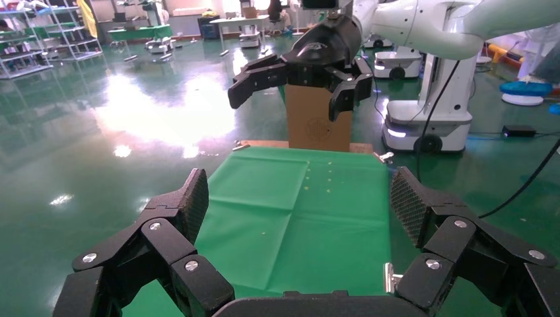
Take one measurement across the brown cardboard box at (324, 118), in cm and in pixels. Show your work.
Real size ≈ 35.5 cm
Opposite edges: (287, 116), (351, 120)
Size in the image = √((351 − 287)² + (120 − 116)²) = 64 px
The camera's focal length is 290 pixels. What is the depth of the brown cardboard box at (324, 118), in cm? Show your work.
Depth = focal length × real size ÷ size in the image = 290 × 35.5 ÷ 64 = 160.9 cm
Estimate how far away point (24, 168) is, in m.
2.20
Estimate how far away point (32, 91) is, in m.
3.63
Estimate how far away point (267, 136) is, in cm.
252.1
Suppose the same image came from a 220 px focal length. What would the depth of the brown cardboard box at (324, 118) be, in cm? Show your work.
Depth = focal length × real size ÷ size in the image = 220 × 35.5 ÷ 64 = 122.0 cm
